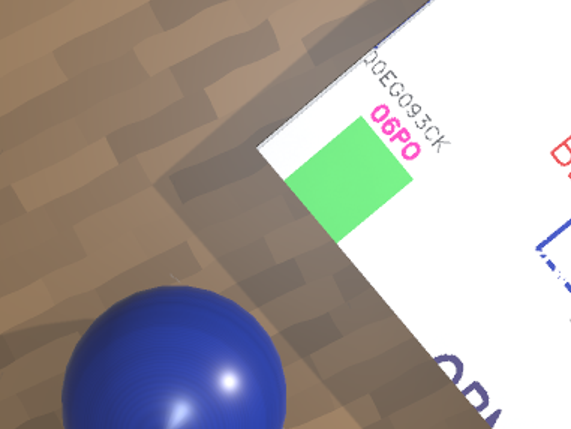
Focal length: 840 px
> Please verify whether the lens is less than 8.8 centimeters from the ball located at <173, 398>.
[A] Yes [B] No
[B]
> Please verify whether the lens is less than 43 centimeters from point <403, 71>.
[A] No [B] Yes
[B]
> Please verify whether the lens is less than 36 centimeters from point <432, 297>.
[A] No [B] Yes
[B]
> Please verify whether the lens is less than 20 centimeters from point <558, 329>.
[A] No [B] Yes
[A]
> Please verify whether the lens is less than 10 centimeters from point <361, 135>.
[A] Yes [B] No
[B]
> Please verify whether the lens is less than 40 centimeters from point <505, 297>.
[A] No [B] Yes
[B]
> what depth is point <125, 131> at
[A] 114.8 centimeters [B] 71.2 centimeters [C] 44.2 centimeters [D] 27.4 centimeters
[D]
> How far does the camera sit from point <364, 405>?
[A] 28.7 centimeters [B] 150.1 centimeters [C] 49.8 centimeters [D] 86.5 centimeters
[A]
